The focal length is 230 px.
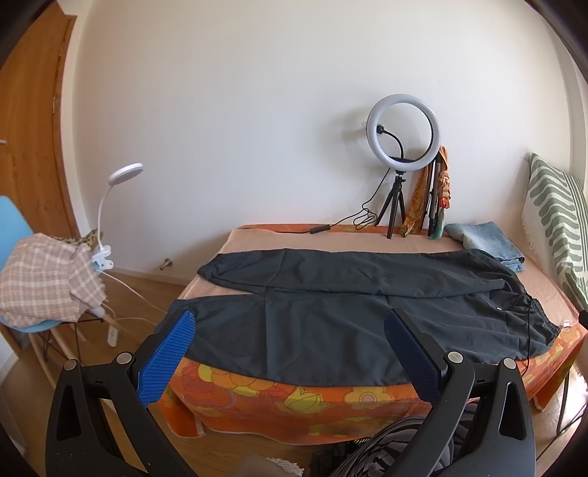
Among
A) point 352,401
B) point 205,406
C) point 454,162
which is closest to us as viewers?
point 352,401

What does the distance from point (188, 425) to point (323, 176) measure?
0.873 metres

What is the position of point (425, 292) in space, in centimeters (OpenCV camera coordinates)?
(29.2, 10.7, 41.9)

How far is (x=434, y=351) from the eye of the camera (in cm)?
6.6

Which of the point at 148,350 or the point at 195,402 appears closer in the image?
the point at 148,350

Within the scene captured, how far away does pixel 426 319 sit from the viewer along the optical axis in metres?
0.356

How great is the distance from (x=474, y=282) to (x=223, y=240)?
895 millimetres

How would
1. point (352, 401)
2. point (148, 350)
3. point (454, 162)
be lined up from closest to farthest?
1. point (148, 350)
2. point (352, 401)
3. point (454, 162)

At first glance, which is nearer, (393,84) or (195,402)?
(195,402)

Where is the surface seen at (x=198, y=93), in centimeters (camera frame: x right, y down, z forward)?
(-34.5, -56.5, 66.1)

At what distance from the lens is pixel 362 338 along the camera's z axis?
1.116ft

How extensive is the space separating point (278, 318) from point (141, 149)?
94.5 centimetres

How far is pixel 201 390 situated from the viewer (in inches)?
11.82

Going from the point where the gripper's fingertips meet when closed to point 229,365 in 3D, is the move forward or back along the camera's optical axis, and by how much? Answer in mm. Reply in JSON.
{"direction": "forward", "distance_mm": 179}

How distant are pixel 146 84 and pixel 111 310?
43.49 inches

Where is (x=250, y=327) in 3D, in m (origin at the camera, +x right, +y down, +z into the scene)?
(-0.072, 0.152, 0.383)

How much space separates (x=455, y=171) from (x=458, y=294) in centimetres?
50.7

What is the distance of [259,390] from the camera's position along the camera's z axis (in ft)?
0.902

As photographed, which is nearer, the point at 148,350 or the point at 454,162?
the point at 148,350

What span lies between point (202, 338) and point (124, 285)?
110.9 cm

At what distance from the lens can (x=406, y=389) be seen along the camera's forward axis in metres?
0.245

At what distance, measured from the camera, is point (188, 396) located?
0.326 meters

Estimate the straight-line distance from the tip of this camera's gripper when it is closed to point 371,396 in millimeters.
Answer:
243

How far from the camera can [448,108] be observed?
540mm

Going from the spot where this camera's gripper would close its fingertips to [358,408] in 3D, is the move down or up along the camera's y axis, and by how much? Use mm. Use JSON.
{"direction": "down", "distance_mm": 202}

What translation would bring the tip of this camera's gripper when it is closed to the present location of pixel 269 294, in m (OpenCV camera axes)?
(-0.042, 0.072, 0.335)

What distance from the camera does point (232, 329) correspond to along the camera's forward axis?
0.380m
